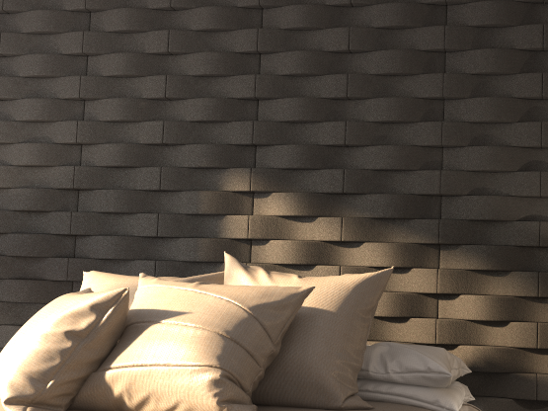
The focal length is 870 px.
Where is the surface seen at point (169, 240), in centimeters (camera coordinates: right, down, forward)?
(-44, 15, 382)

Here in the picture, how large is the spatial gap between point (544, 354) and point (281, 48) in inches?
65.6

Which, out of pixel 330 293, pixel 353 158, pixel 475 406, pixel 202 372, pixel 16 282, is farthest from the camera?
pixel 16 282

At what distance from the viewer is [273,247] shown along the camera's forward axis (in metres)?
3.65

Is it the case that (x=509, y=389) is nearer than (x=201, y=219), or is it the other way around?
(x=509, y=389)

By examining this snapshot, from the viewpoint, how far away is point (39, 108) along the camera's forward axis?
4020 millimetres

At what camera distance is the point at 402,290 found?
3.48 m

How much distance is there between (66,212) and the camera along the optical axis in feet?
12.9

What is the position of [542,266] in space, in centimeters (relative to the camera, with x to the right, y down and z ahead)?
(106, 24, 332)

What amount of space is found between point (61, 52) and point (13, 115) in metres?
0.35

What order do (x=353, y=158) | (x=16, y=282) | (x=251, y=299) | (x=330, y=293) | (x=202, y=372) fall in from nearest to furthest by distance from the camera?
(x=202, y=372) < (x=251, y=299) < (x=330, y=293) < (x=353, y=158) < (x=16, y=282)

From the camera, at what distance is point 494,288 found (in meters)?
3.37

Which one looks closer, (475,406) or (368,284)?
(368,284)

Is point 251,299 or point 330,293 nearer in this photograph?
point 251,299

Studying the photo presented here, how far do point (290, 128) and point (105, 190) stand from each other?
85 cm

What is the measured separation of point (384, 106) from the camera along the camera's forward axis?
354cm

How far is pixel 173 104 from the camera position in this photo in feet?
12.7

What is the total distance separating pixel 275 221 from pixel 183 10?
103 cm

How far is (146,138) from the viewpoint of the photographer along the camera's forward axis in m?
3.87

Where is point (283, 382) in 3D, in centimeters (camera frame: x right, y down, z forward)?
(3, 57, 280)

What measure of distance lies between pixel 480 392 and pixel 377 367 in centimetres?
58

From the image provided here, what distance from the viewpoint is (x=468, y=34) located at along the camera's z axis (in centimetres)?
348

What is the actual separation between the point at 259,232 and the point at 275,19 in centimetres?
92
